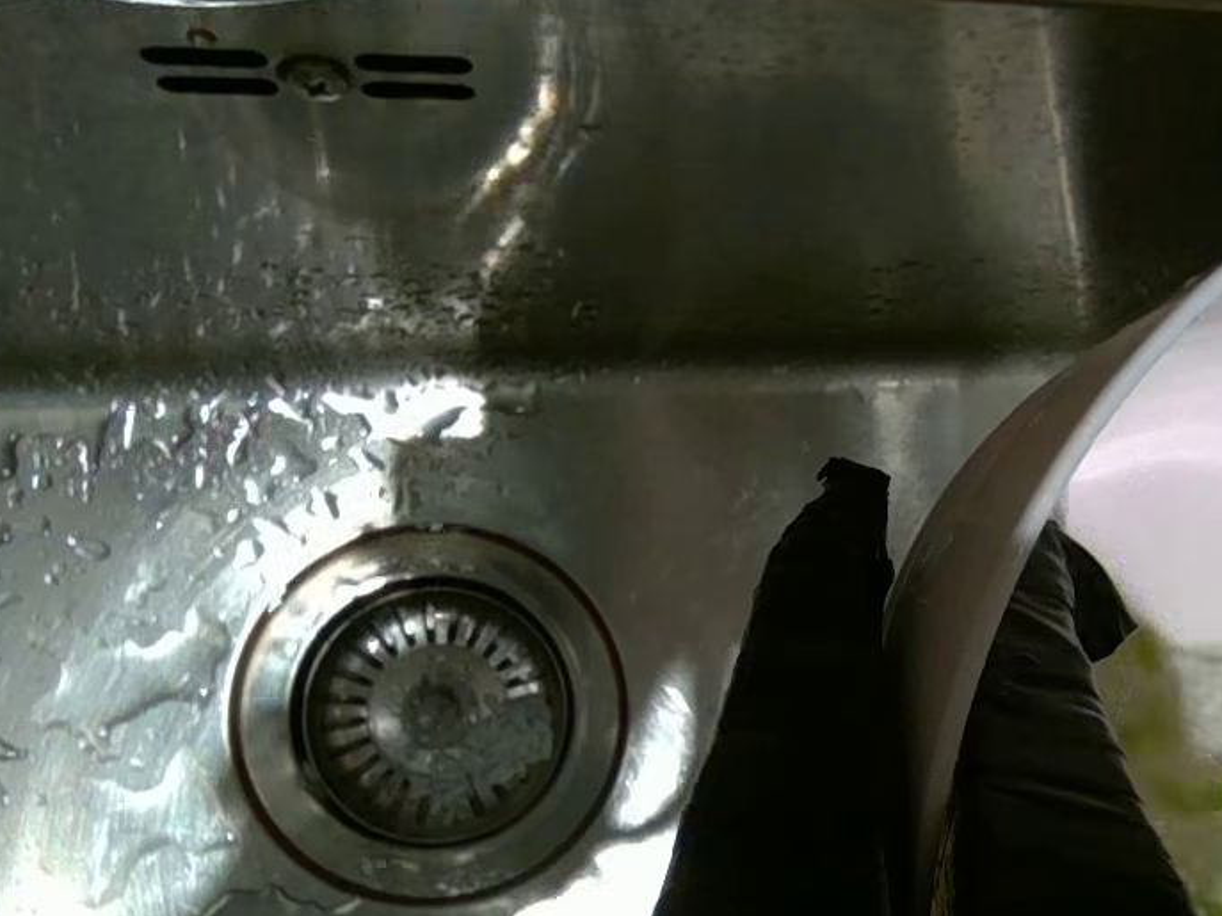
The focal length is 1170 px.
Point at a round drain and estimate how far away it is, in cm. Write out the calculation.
Location: (424, 689)
Edges: (233, 715), (621, 715)
Span in the image = 621 - 233 = 388 px
Real span ≈ 11.5 cm
Distance from the camera = focal length · real span / span in the image = 1170 · 11.5 / 388 = 34.7 cm
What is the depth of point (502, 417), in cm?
35.9
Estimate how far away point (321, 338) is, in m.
0.320
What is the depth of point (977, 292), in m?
0.329
